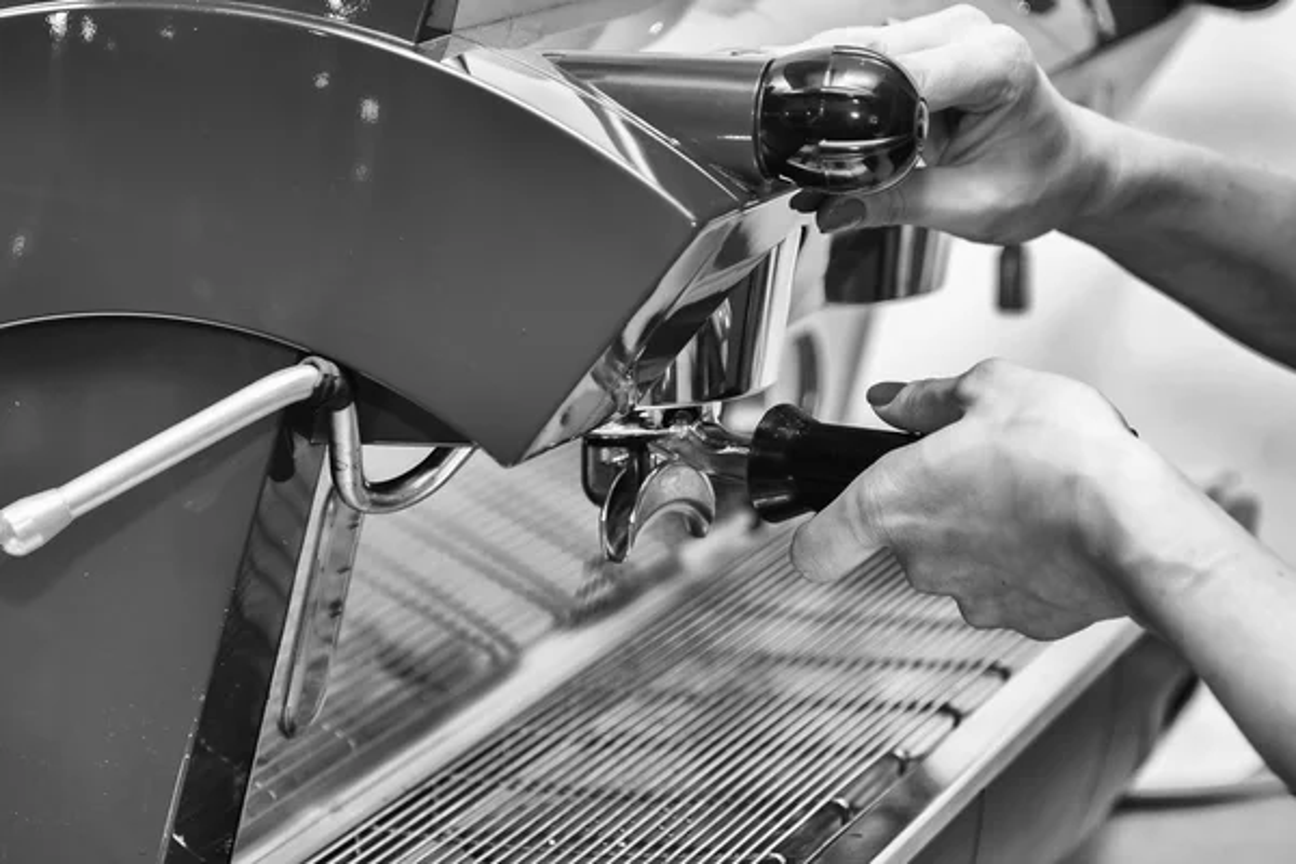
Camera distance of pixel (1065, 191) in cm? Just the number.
110.7
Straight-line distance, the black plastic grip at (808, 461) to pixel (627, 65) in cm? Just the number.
19.3
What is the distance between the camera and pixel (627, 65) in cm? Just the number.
82.0
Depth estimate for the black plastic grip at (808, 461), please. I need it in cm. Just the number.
93.5
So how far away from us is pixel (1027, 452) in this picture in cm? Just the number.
89.2
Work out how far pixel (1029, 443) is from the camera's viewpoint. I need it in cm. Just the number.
89.3
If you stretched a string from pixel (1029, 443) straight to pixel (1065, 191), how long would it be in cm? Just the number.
25.0
